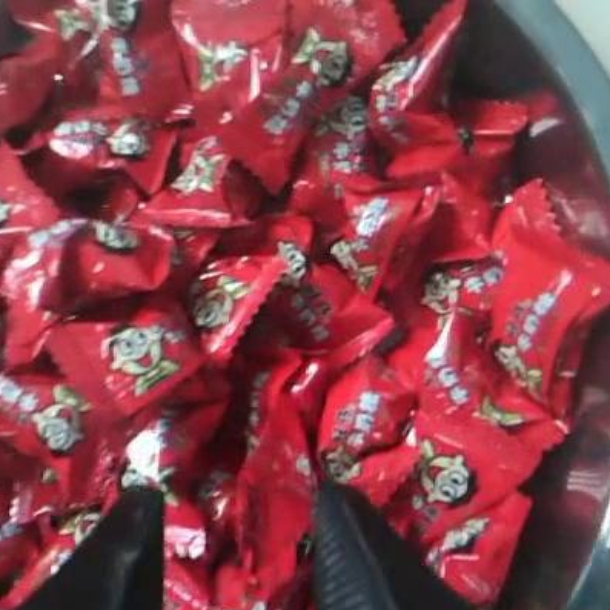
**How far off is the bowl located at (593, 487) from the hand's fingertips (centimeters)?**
7.9

